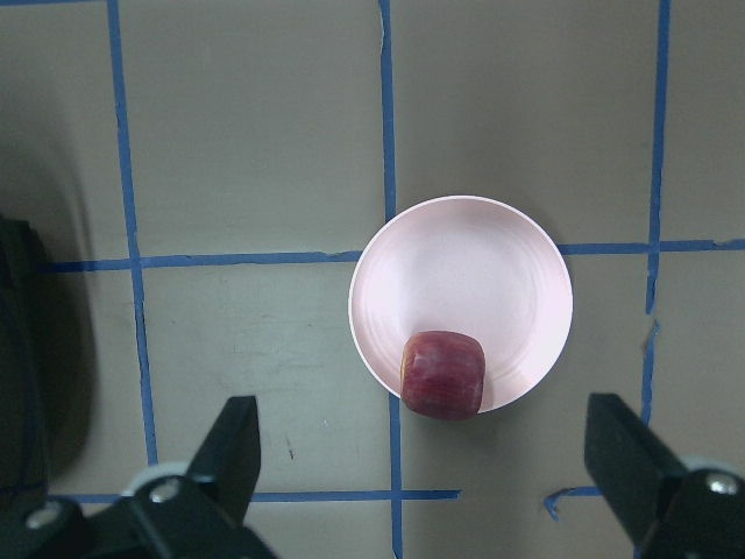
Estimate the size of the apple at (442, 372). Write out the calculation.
Physical size ≈ 7.2 cm
Edge pixels: (438, 418), (446, 331)
Apparent size = sqrt((446 - 438)^2 + (418 - 331)^2) = 87 px
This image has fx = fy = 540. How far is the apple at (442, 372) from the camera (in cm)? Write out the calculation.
Distance = focal length * physical size / apparent size = 540 * 7.2 / 87 = 44.7 cm
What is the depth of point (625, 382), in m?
0.51
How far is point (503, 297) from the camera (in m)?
0.50
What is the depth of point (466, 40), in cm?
46.8
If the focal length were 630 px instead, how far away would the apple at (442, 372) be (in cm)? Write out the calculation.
Distance = focal length * physical size / apparent size = 630 * 7.2 / 87 = 52.1 cm
